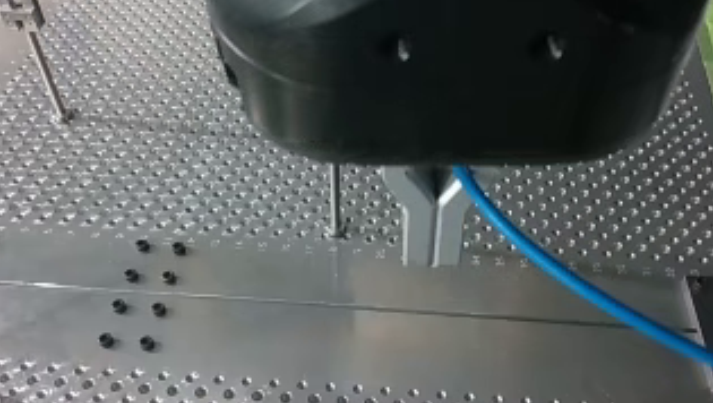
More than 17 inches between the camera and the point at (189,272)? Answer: Yes.
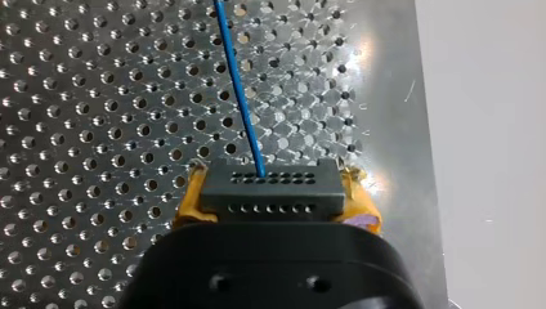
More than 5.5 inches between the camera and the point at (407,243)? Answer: Yes.
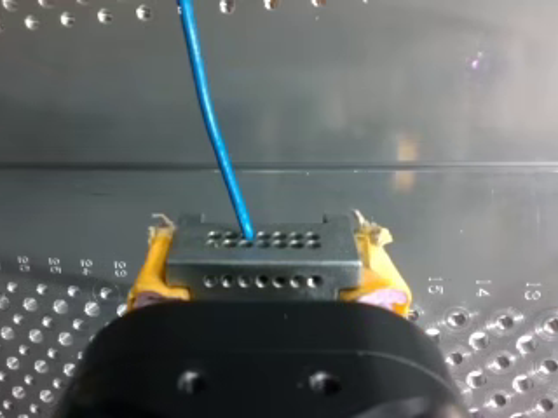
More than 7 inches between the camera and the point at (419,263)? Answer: Yes.
